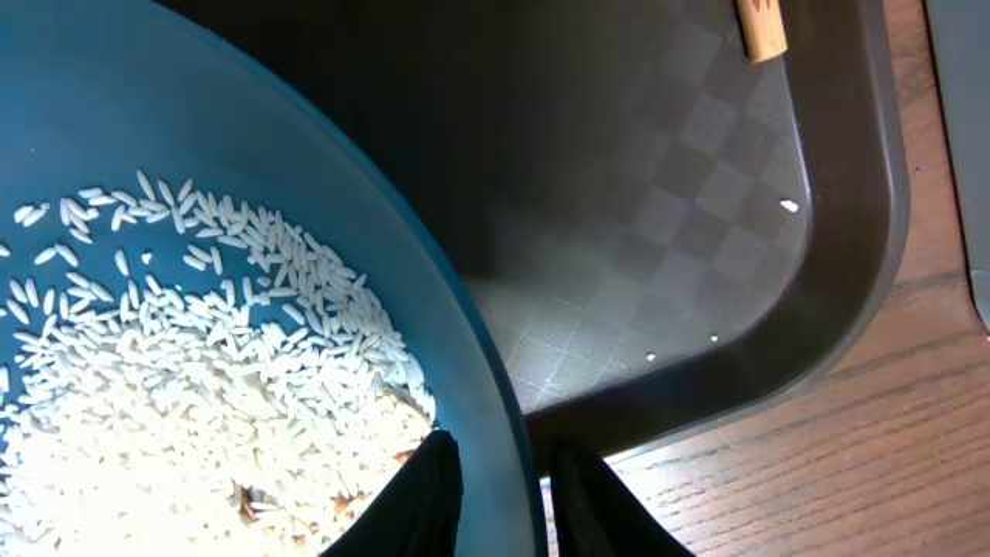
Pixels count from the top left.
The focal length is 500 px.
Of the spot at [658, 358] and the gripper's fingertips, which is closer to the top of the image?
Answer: the spot at [658, 358]
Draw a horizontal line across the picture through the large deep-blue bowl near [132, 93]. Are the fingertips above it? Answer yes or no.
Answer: no
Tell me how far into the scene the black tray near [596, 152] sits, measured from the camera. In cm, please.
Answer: 12.4 cm
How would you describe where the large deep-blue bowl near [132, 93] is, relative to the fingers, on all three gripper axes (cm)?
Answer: 7.3 cm to the left / 6.2 cm up / 3.6 cm forward
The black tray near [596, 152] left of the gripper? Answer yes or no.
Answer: no
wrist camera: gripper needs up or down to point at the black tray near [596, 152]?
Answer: up
